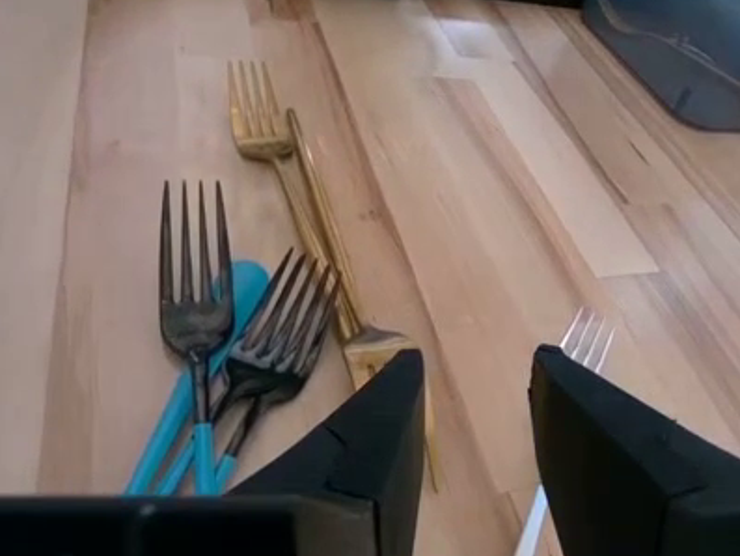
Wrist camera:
fingertips to the gold fork at [265, 146], full move in tool frame pls
In cm, please.
=> left 9.0 / up 0.7 / forward 20.0
